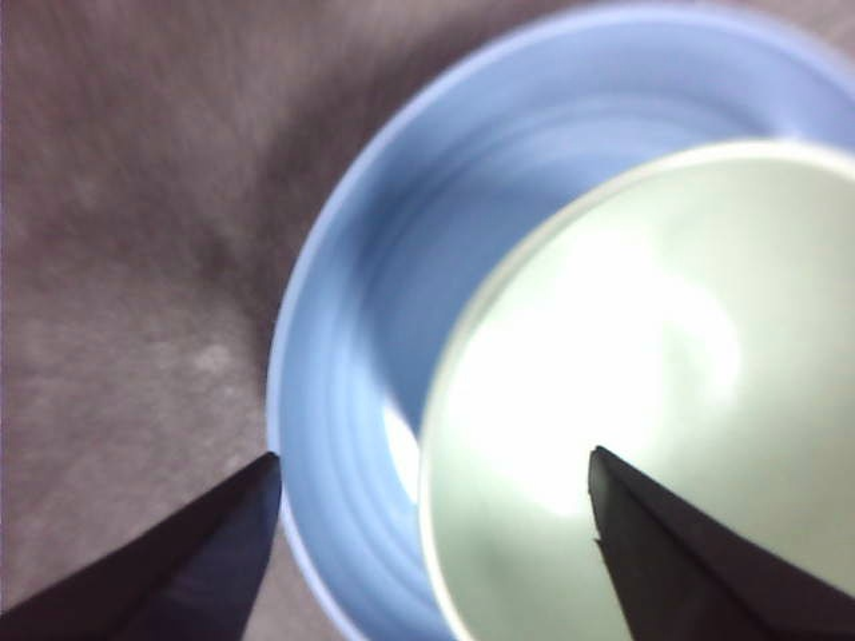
> Should the jaws be shifted right to match up with the bowl seen at (669,401)?
Options: Yes | No
Yes
> Project the fingertip-to-bowl seen at (669,401) vector onto the approach axis: how long is it?
Options: 3.3 cm | 6.7 cm
6.7 cm
